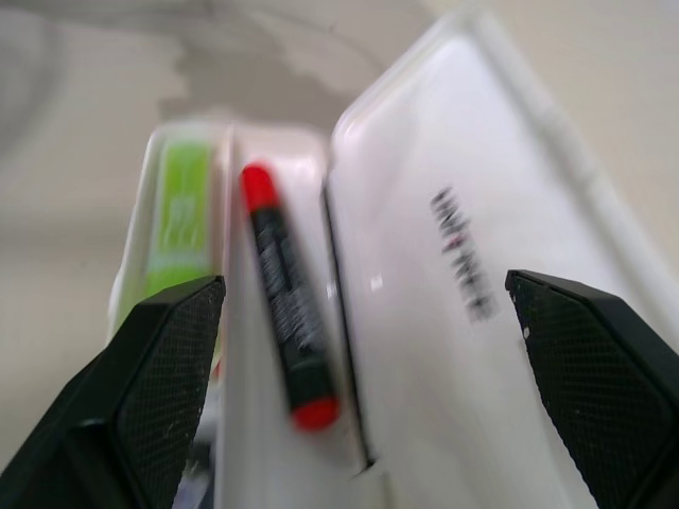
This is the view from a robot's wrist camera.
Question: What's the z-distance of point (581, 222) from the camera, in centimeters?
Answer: 12.0 centimetres

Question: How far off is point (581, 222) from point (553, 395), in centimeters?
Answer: 6.1 centimetres

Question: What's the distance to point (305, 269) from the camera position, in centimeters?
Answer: 17.7 centimetres

